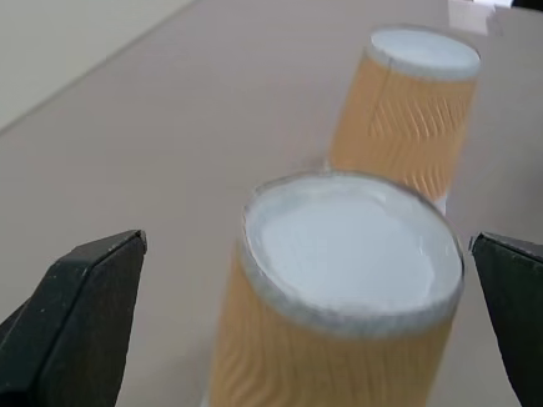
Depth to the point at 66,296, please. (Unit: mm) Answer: roughly 68 mm
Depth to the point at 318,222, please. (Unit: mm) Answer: roughly 115 mm
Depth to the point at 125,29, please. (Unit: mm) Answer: roughly 440 mm
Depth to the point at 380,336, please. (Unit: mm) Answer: roughly 94 mm
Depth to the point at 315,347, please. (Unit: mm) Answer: roughly 96 mm
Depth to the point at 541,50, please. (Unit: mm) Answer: roughly 518 mm
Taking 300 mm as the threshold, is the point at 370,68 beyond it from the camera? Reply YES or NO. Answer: NO
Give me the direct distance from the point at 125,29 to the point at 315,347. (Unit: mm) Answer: roughly 414 mm
